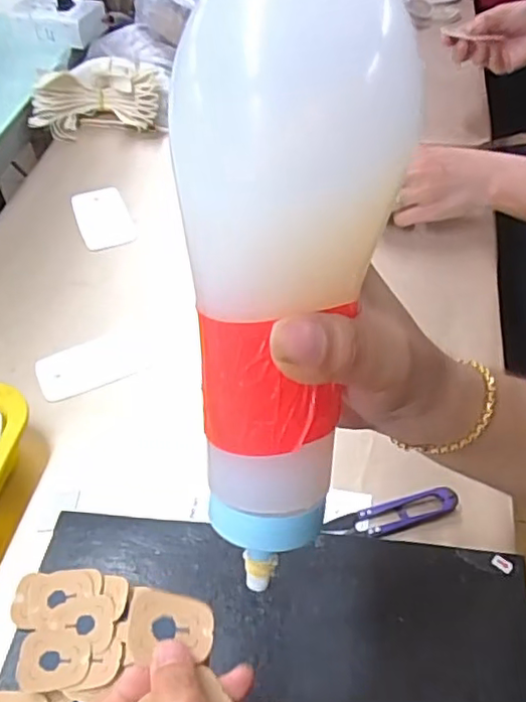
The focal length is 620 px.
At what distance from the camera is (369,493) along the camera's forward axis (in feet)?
1.46

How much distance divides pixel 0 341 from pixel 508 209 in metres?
0.50

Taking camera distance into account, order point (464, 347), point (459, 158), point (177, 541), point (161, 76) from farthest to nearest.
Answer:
point (161, 76) → point (459, 158) → point (464, 347) → point (177, 541)

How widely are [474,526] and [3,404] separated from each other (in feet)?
1.15

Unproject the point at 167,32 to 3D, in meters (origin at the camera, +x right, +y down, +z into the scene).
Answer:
(-0.126, -0.416, 0.849)

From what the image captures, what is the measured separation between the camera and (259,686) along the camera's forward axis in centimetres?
33.3

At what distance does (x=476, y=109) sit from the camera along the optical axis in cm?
80.4

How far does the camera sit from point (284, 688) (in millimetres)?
334

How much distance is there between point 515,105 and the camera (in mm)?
1179

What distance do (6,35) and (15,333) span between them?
0.55 metres

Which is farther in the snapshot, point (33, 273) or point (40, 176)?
point (40, 176)

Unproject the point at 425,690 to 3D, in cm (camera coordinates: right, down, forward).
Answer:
(9.0, 18.8, 33.4)

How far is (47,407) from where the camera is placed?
499 mm

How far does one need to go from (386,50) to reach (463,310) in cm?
41.9

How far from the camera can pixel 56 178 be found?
722 millimetres

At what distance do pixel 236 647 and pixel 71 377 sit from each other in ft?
0.89

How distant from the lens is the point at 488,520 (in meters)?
0.42

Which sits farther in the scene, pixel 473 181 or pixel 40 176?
pixel 40 176

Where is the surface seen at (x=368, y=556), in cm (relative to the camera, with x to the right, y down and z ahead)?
(6.6, 12.9, 38.3)

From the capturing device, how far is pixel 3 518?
0.44 m

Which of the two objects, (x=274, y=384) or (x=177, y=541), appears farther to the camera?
(x=177, y=541)

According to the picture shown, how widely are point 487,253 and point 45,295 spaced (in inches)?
16.97

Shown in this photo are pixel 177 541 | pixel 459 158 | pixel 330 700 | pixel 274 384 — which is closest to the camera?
pixel 274 384
